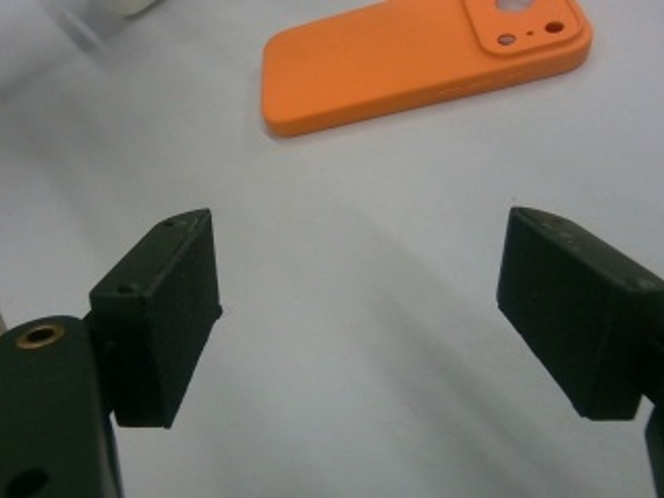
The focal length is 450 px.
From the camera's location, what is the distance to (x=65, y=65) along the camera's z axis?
318mm

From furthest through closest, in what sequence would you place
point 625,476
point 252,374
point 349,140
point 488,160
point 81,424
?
point 349,140 > point 488,160 > point 252,374 > point 625,476 > point 81,424

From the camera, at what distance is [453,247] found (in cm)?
17.0

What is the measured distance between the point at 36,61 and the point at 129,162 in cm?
16.8

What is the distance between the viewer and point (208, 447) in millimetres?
155

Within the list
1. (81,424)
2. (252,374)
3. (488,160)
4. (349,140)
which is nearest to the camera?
(81,424)

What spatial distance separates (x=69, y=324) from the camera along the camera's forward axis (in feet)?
0.24

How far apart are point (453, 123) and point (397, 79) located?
3.3 cm

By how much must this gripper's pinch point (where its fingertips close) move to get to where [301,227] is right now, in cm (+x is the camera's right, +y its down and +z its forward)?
(-2.0, -1.6, 8.1)

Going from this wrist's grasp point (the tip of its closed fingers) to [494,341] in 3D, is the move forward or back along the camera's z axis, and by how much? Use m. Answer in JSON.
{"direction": "forward", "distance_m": 0.036}

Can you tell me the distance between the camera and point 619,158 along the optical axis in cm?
17.1

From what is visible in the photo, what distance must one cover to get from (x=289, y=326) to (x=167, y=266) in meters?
0.10

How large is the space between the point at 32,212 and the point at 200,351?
213 millimetres

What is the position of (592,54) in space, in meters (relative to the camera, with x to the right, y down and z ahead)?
(0.116, -0.087, 0.201)

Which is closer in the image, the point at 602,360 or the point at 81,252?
the point at 602,360

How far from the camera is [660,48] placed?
0.19 m

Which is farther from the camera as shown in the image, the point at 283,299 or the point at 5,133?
the point at 5,133

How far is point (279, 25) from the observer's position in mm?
276

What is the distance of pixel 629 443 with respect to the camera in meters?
0.12

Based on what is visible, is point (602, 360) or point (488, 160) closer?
point (602, 360)

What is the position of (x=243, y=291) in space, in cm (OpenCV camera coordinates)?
(-3.6, 1.7, 18.4)

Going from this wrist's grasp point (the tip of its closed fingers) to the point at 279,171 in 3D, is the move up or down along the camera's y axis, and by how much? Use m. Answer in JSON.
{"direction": "up", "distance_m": 0.043}

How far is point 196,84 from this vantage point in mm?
267

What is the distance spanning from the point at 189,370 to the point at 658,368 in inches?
3.13

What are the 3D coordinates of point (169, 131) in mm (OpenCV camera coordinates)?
(-91, -66, 251)

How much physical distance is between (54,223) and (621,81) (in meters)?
0.28

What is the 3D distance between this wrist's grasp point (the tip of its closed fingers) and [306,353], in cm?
6.3
